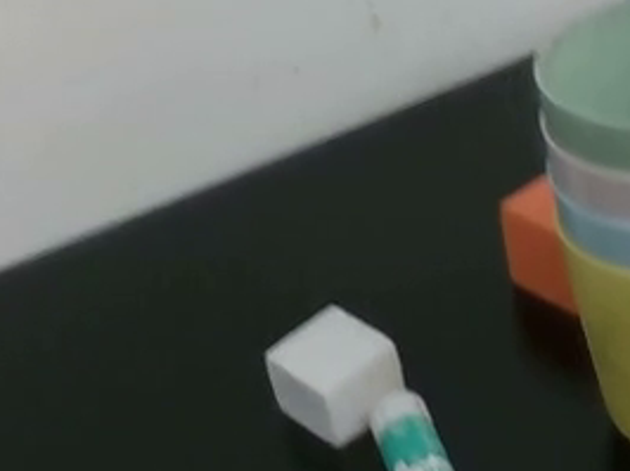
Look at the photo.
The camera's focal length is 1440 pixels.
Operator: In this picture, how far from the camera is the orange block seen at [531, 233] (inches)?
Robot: 20.5 inches
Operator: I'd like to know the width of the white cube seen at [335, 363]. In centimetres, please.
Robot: 4.0 centimetres
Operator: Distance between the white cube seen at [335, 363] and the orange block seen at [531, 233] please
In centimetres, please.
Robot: 9.0 centimetres
